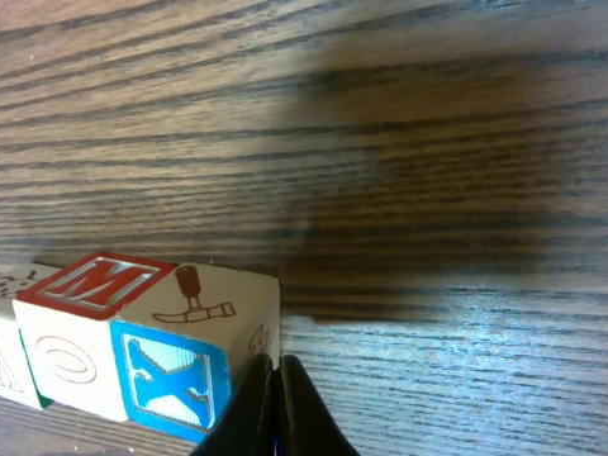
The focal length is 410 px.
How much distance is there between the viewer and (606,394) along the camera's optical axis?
0.093 metres

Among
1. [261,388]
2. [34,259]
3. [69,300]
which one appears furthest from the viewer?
[34,259]

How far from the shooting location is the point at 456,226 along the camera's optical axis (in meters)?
0.089

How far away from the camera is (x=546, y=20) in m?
0.073

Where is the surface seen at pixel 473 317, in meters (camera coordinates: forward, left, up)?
(0.095, -0.038, -0.020)

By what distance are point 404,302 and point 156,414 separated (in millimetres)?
64

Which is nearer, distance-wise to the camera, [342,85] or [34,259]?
[342,85]

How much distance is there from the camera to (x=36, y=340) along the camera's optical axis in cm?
9.9

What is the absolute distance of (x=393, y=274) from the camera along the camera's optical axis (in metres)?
0.097

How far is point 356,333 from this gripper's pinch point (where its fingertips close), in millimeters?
24

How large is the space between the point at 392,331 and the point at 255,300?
3.4 cm

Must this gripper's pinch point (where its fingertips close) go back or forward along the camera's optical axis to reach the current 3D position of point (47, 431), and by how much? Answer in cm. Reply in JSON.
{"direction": "forward", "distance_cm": 7.4}

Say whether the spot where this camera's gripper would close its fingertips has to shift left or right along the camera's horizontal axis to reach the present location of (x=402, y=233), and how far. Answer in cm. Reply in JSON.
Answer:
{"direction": "right", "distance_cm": 2.9}

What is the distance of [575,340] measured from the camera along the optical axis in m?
0.091

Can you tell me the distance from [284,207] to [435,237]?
0.114 feet

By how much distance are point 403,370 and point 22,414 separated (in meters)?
0.168

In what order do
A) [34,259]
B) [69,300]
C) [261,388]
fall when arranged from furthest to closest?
[34,259] → [69,300] → [261,388]

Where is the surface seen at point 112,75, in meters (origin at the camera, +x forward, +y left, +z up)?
(0.100, 0.048, 0.039)

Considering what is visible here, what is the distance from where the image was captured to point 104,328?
3.54 inches

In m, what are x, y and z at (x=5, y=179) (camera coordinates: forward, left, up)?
(0.123, 0.095, 0.016)

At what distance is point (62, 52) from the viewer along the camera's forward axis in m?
0.101

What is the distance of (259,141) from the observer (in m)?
0.095

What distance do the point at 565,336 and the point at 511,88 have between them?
54 mm

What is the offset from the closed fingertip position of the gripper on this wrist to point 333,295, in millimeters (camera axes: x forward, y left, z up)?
(9, -15, 17)

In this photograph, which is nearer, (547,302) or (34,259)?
(547,302)
